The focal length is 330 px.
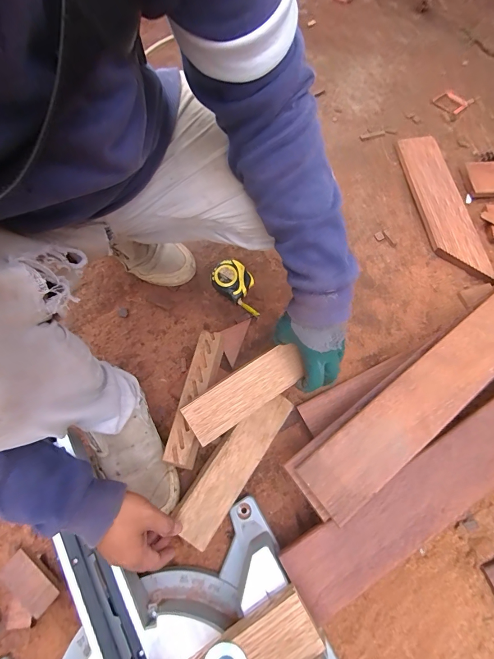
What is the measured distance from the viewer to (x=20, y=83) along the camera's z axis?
161mm

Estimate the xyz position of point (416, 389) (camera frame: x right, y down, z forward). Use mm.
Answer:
(247, 88, 486)

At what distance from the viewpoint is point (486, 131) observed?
0.82 metres

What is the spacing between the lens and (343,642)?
0.45m

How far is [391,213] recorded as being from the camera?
2.423 ft

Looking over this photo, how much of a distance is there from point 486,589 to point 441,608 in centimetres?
6.8

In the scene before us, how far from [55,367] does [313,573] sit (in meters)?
0.41

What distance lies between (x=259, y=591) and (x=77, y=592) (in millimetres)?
232

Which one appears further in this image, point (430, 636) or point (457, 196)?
point (457, 196)

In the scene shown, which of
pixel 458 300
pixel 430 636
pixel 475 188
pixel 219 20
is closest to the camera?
pixel 219 20

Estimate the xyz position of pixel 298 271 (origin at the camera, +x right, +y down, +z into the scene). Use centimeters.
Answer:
(5.9, -6.7, 38.4)

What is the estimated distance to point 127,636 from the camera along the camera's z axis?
0.41 m

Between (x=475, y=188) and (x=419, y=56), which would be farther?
(x=419, y=56)

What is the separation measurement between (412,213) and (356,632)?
29.63 inches

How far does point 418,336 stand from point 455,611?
414 mm

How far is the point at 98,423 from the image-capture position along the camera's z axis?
0.43m

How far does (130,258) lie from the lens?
2.089 feet

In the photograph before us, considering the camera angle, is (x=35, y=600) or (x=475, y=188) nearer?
(x=35, y=600)

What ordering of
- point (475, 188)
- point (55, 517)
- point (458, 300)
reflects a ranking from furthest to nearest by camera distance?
point (475, 188), point (458, 300), point (55, 517)

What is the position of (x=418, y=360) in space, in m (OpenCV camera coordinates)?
(0.265, 0.048, 0.514)

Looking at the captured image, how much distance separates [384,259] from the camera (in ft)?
2.30

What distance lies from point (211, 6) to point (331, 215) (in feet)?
0.67

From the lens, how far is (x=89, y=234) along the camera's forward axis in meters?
0.41
